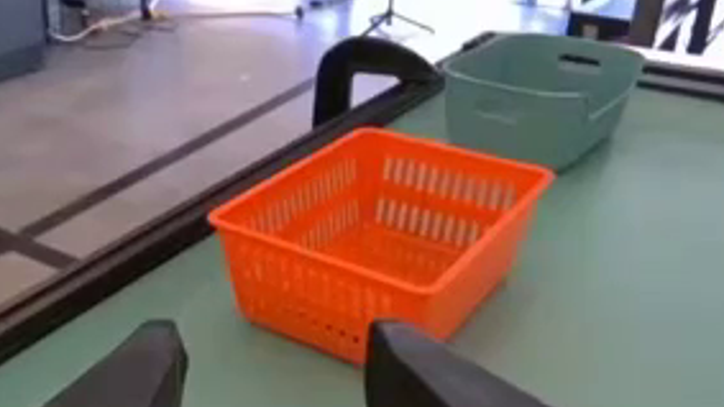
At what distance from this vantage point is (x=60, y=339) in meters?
0.383

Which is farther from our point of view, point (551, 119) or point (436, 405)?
point (551, 119)

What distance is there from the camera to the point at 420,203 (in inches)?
19.26

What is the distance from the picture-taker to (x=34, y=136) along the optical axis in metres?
2.792

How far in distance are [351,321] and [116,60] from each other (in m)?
3.587

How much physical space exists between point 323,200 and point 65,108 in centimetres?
284.1

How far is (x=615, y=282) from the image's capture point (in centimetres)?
48.3

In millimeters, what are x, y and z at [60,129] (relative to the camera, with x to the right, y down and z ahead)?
(-1087, -270, 2857)

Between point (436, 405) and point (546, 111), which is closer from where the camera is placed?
point (436, 405)

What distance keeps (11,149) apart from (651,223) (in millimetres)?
2513

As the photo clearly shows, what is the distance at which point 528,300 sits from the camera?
1.504 feet

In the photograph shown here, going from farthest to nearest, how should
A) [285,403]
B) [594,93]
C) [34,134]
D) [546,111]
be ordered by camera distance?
[34,134] > [594,93] > [546,111] > [285,403]

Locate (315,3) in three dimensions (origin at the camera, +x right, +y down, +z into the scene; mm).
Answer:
(-249, -1009, 4250)

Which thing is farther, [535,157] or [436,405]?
[535,157]

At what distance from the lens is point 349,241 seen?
495 mm

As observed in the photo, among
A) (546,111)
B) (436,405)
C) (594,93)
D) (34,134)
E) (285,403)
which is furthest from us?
(34,134)

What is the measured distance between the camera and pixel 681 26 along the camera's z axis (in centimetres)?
278.3

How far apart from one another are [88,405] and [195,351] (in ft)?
1.046

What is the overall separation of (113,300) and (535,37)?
456mm

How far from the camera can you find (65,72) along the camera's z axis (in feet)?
11.385

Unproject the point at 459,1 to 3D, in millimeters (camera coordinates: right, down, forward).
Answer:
(391, -860, 3692)

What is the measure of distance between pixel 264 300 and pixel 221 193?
0.147m

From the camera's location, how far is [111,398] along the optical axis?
0.078 m
